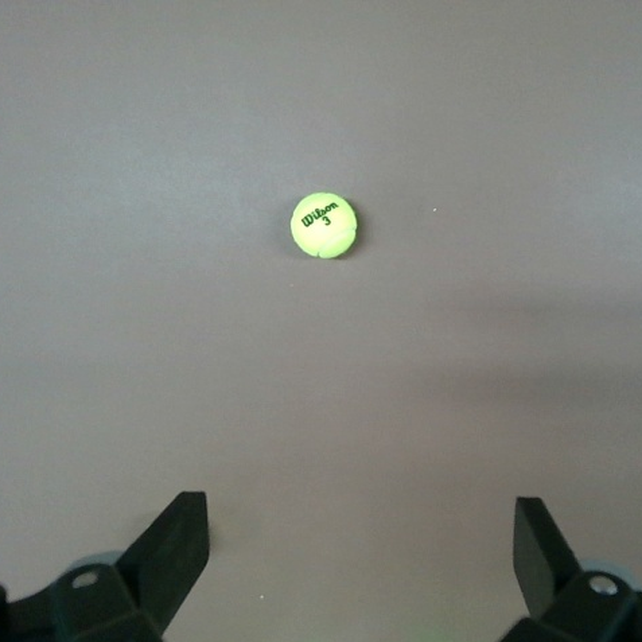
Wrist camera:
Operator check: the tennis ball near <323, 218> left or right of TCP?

The answer is left.

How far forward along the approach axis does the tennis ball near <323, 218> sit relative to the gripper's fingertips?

14.8 inches.

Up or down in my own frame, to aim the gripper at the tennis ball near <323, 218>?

You'd move up.

